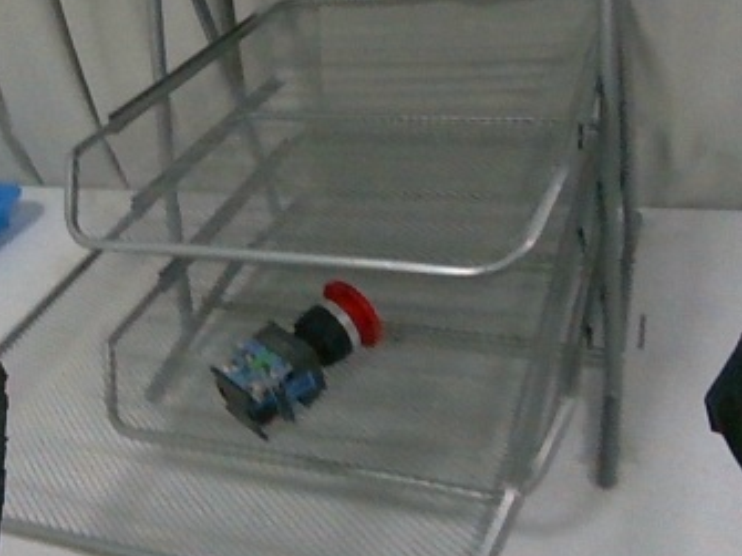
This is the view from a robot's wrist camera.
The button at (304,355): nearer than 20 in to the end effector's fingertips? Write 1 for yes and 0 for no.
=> 1
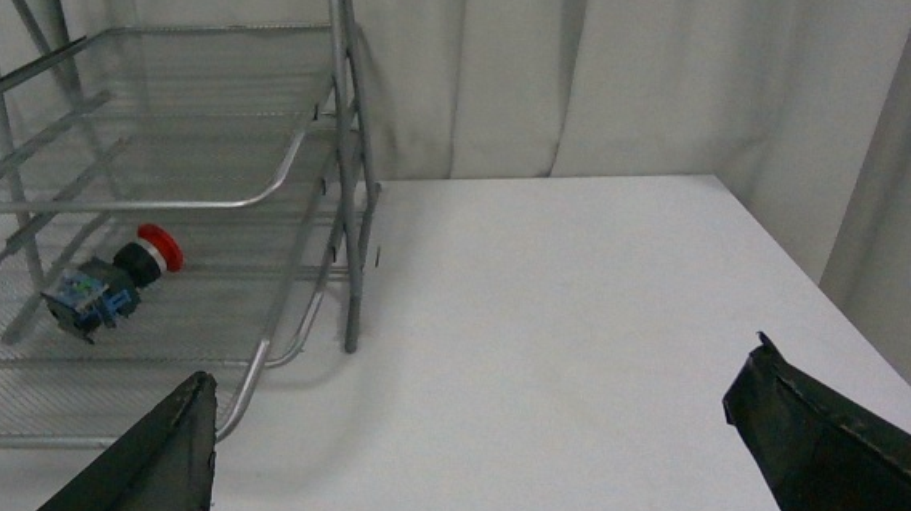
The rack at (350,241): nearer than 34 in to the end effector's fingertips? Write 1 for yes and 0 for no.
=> 1
